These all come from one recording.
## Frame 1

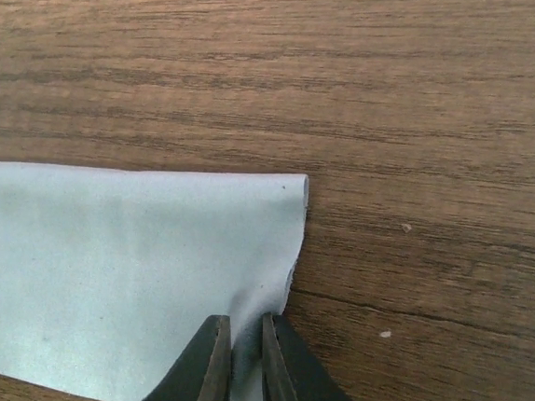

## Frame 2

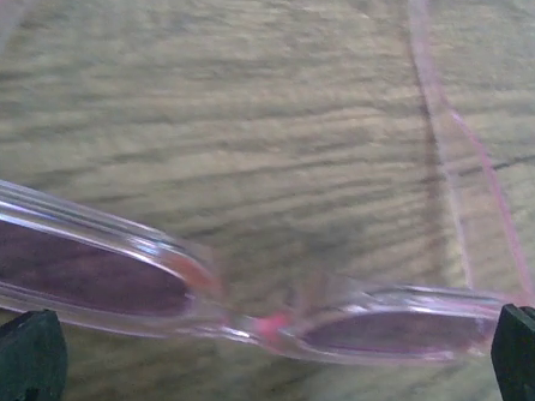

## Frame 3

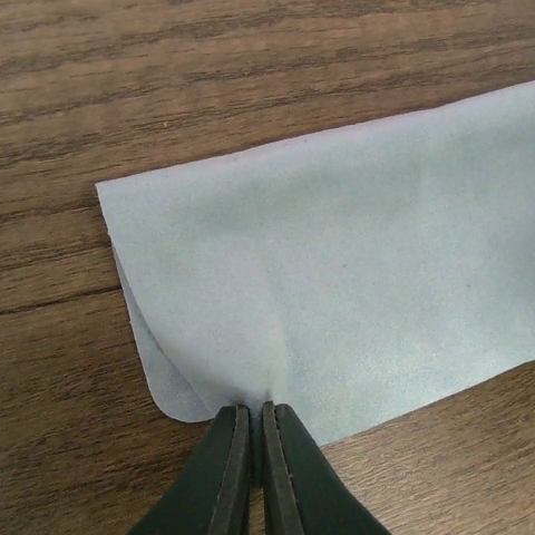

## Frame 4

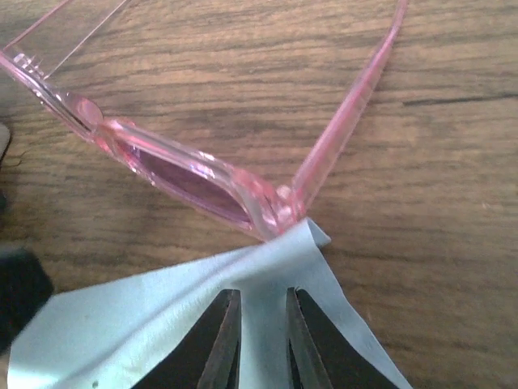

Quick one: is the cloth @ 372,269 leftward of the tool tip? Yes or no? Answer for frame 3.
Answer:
no
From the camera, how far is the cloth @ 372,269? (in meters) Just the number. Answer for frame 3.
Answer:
0.107
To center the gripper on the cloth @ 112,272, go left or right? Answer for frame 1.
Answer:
left
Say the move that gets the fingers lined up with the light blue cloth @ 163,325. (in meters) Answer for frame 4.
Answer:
left: 0.034, down: 0.014
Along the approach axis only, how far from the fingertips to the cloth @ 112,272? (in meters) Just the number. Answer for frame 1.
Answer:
0.021
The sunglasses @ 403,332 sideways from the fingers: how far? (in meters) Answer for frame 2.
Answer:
right: 0.036
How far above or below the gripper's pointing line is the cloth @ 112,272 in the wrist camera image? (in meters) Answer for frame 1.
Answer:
up: 0.005
